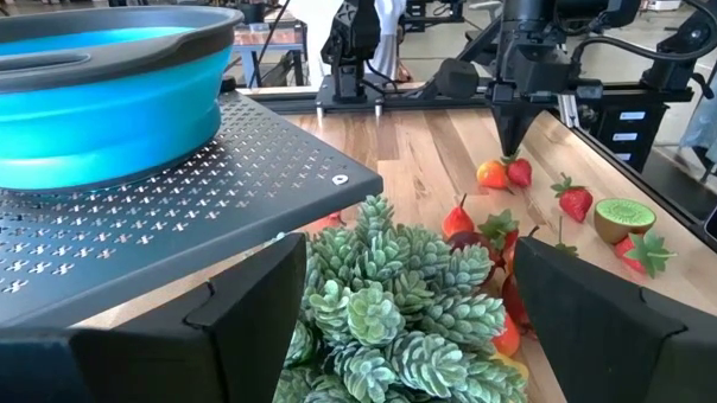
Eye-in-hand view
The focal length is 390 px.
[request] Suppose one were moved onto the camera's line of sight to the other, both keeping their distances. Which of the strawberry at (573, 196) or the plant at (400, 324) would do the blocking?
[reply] the plant
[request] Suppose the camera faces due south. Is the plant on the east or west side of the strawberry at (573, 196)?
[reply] east
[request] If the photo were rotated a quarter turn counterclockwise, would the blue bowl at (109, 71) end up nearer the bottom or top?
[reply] bottom
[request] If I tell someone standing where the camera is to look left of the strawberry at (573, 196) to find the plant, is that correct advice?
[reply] yes
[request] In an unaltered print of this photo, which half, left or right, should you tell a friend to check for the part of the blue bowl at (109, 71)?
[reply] left
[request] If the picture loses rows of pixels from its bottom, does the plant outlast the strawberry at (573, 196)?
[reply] no
